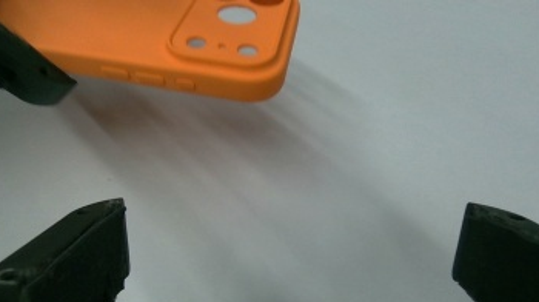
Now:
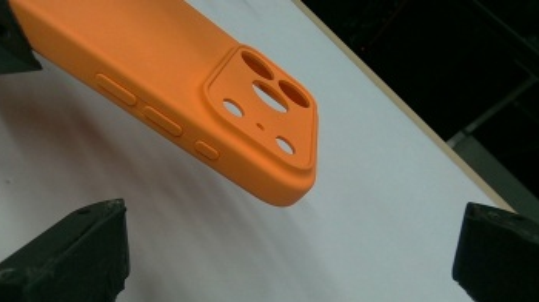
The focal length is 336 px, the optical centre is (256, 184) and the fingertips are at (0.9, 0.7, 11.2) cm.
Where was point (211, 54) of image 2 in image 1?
[177, 9]
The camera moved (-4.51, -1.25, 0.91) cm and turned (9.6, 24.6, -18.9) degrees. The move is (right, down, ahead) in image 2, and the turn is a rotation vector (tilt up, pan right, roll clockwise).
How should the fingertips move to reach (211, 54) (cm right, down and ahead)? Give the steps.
Match in image 1: (177, 9)
Lens distortion: small
Corrected for the turn = (177, 9) rotated by (-9.6, -24.6, 18.9) degrees = (78, 11)
Disparity in x = 78 - 211 = -133 px
Pixels from centre = 78 - 256 = -178 px
Depth = (focal length × move right - pixels from centre × move ahead) / disparity = (336 × (-4.51) - (-178) × 0.91) / (-133) = (-1515.36 - (-161.98)) / (-133) = -1353.38 / (-133) = 10.2 cm
Right of the camera = (x - centre x) × depth / focal length = (211 - 256) × 10.2 / 336 = -1.4 cm
Down from the camera = (y - centre y) × depth / focal length = (54 - 184) × 10.2 / 336 = -3.9 cm
Offset = (right, down, depth) - fingertips = (-1.4, -3.9, 10.2) - (0.9, 0.7, 11.2) = (-2.3, -4.6, -1.0) cm
Between the fingers? no
